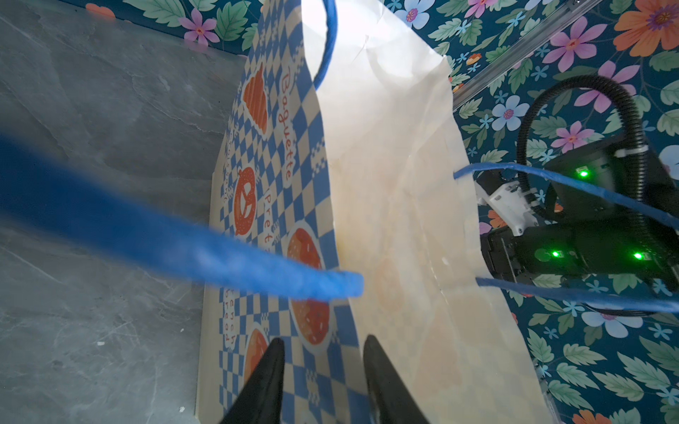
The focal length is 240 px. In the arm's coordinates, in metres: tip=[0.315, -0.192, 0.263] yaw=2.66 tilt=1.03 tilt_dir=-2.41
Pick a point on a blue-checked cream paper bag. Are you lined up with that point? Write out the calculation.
Blue-checked cream paper bag: at (317, 200)
Going straight down, the gripper lands at: (325, 350)
Gap right in the image: about -0.014 m
Gap up in the image: about 0.051 m
Image right, in the arm's axes = (cos(yaw), sin(yaw)) = (cos(2.66), sin(2.66)) = (-0.886, 0.463)
Image up, in the arm's axes = (-sin(yaw), cos(yaw)) = (-0.463, -0.886)
Move = gap right * image right + gap up * image up = -0.014 * (-0.886, 0.463) + 0.051 * (-0.463, -0.886) = (-0.011, -0.052) m
Target = tip + move = (0.315, -0.192) + (-0.011, -0.052) = (0.304, -0.244) m
Distance to move = sqrt((-0.011)^2 + (-0.052)^2) = 0.053 m
Lined up (within 0.02 m)? 0.053 >= 0.02, so no
